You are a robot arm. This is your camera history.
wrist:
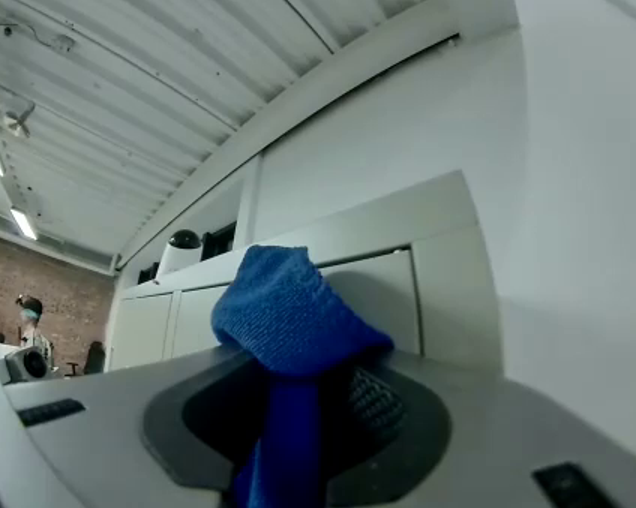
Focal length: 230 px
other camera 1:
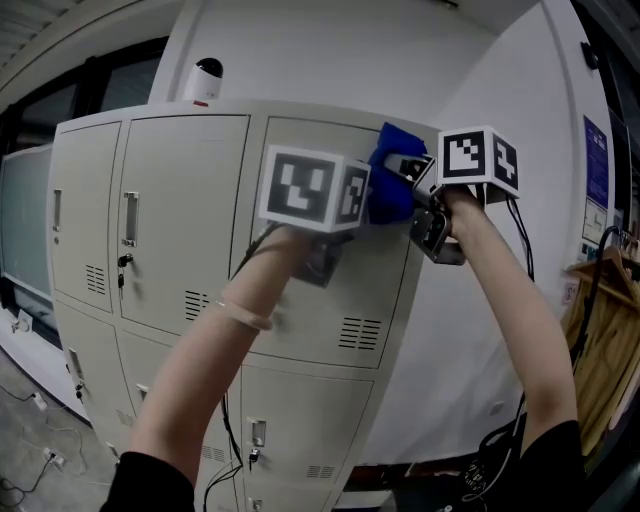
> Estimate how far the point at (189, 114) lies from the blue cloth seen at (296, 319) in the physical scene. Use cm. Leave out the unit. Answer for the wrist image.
151.5
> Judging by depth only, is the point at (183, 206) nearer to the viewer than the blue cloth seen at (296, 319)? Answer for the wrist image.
no
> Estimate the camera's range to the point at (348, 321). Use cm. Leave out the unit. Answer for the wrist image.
8.9
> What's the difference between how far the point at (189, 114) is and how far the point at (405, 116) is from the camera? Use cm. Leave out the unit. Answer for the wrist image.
42.0
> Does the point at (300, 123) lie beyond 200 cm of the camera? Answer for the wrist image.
no
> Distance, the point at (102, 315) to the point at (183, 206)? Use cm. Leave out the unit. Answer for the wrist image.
413.7
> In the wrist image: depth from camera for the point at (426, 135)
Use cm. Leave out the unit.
59.6
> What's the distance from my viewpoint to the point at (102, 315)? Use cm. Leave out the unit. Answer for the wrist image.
349.1
